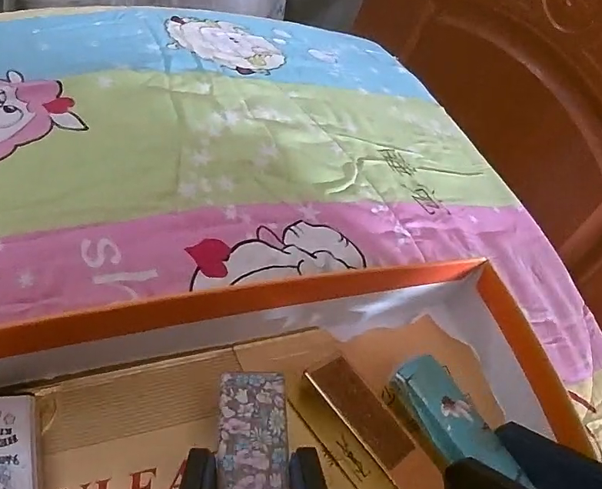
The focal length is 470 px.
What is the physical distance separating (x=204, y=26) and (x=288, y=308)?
0.967ft

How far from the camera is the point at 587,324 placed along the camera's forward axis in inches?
10.37

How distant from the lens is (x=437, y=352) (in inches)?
7.44

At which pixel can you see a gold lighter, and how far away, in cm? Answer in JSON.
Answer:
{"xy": [368, 434], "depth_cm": 13.4}

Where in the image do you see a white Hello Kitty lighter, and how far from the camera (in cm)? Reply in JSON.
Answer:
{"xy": [3, 484], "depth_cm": 9.3}

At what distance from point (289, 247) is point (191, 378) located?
0.081 metres

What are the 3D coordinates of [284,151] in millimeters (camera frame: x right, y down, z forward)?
(-9, -52, 258)

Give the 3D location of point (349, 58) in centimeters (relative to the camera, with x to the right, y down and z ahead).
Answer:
(4.5, -16.9, 40.2)

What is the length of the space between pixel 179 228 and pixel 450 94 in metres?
0.625

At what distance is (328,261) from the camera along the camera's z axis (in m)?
0.210

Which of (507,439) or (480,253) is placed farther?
(480,253)

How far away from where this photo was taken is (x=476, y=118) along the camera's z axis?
2.158ft

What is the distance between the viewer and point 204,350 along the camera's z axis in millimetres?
153

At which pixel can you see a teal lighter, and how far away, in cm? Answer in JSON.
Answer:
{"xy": [445, 419], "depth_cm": 14.7}

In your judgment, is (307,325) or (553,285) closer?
(307,325)

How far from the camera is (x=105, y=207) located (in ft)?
0.622

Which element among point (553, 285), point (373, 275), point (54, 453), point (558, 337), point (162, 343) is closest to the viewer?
point (54, 453)

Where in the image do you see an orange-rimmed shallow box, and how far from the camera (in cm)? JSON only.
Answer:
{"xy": [138, 317], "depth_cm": 12.7}

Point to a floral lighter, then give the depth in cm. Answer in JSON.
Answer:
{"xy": [253, 480], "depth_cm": 10.9}

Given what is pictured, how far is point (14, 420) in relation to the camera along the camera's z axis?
106mm

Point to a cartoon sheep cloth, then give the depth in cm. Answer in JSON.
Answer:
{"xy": [138, 142], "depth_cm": 22.5}

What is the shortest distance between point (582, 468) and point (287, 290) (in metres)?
0.117

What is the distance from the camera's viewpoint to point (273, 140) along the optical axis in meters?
0.262
